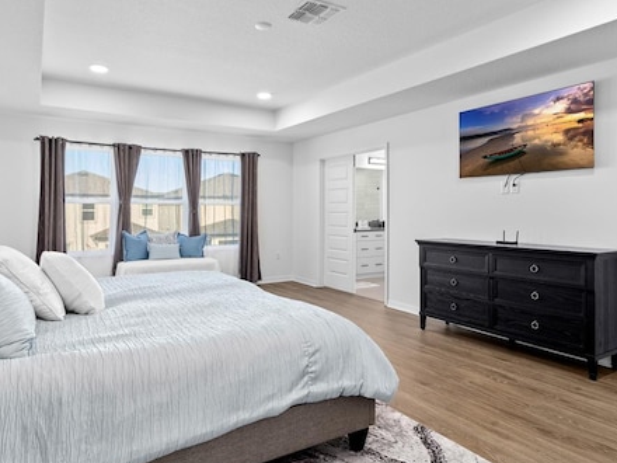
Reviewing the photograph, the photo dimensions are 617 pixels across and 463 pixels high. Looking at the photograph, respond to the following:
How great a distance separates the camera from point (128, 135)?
5722 mm

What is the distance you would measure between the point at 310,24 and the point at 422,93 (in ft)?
4.94

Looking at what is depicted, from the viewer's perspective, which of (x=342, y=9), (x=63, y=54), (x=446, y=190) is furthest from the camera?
(x=446, y=190)

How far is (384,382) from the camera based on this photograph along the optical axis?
2.08m

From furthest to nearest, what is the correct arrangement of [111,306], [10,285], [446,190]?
1. [446,190]
2. [111,306]
3. [10,285]

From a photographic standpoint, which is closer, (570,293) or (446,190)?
(570,293)

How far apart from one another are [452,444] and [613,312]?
196 cm

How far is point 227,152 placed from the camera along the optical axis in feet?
21.4

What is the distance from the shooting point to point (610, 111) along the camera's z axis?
11.7 ft

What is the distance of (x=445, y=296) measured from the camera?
167 inches

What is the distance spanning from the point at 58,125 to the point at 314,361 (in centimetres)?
503

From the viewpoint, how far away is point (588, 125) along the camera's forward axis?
367cm

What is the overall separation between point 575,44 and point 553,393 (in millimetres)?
2424

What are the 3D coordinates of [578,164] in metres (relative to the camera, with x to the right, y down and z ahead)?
(2.17, -0.54, 3.72)

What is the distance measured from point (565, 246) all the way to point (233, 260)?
4.45 meters

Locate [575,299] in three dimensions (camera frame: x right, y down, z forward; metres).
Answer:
(1.91, 0.49, 3.31)

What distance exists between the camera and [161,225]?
238 inches

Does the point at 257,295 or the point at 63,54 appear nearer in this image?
the point at 257,295

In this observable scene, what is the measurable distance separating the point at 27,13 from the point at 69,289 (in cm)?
172

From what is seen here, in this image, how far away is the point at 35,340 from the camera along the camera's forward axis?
169 cm

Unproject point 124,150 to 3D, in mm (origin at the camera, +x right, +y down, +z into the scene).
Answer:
(-2500, -1088, 5599)

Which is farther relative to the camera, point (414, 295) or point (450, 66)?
point (414, 295)

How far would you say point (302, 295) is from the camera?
6.20 m
